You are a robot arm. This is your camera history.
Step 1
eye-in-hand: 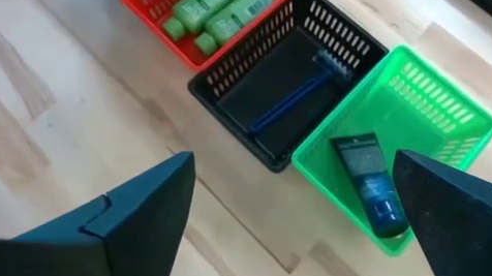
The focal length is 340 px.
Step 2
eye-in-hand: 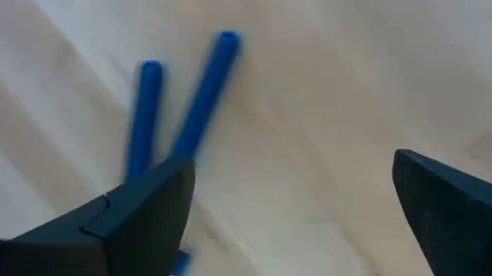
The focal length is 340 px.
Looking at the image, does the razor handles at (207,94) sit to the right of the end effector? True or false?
False.
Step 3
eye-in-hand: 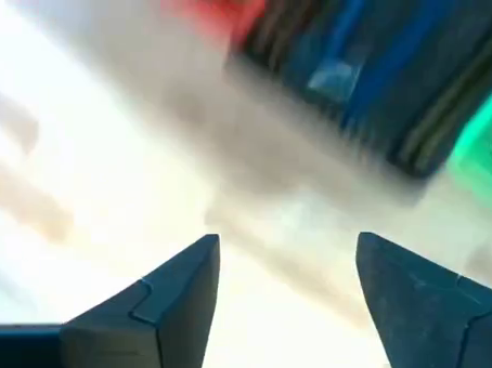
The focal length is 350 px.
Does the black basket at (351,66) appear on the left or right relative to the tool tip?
Right.
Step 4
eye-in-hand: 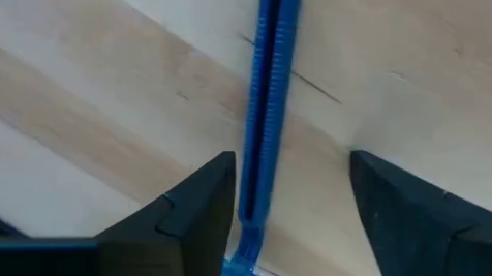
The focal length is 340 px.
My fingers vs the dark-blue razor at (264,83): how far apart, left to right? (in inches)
Left 0.5 inches.
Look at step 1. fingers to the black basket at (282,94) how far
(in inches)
9.5 inches.
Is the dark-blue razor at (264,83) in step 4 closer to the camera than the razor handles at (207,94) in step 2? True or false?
True.
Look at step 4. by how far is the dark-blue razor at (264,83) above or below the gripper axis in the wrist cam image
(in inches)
Up 1.2 inches.
